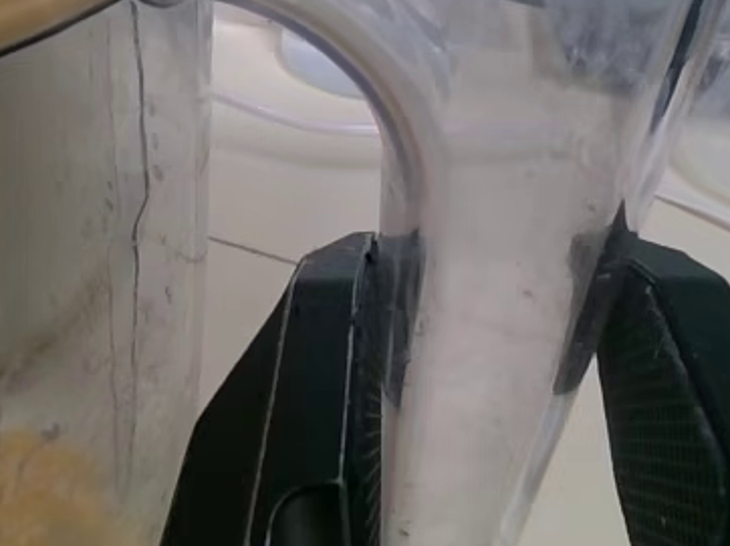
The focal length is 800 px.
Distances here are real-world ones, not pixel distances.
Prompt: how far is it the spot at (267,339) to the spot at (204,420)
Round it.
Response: ~1cm

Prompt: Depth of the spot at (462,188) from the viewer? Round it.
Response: Roughly 7cm.

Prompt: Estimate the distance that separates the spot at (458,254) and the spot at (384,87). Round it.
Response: About 2cm.

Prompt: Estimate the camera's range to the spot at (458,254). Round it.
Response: Close to 8cm.

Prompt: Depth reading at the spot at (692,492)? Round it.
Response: Close to 7cm.

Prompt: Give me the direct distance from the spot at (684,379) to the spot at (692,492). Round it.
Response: Approximately 1cm.

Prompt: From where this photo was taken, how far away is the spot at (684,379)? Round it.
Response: Estimated at 7cm.

